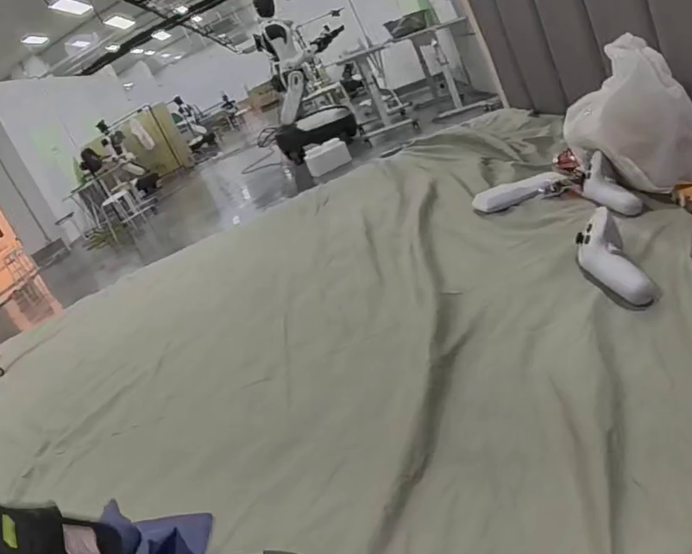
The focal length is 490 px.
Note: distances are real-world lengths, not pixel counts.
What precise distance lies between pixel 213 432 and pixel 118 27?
27.852 ft

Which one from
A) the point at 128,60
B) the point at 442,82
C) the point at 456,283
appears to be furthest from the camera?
the point at 128,60

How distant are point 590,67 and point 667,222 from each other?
15.78 inches

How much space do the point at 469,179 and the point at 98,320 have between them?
827 millimetres

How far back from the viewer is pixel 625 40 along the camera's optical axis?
52.8cm

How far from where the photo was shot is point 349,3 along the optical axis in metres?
5.534

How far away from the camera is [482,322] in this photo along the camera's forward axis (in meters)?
0.481

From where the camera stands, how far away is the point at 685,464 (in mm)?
257

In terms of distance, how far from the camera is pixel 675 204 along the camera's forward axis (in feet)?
1.764

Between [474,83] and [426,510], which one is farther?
[474,83]

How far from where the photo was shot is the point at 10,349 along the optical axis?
3.832 ft

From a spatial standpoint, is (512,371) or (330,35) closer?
(512,371)

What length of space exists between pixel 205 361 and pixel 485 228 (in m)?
0.420

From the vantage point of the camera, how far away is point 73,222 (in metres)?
6.619

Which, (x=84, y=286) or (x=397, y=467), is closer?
(x=397, y=467)

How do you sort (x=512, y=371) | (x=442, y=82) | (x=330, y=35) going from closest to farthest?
(x=512, y=371), (x=330, y=35), (x=442, y=82)

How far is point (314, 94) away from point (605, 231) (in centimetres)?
424.0

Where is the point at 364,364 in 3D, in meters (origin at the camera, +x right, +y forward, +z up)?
(0.020, 0.492, -0.088)

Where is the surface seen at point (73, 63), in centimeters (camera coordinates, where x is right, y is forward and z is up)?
(-423.6, 673.3, 365.2)

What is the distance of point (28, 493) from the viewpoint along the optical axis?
483mm

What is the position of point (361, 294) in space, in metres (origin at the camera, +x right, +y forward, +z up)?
(0.021, 0.629, -0.022)

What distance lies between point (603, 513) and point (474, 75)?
4316mm

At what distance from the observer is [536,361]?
403mm
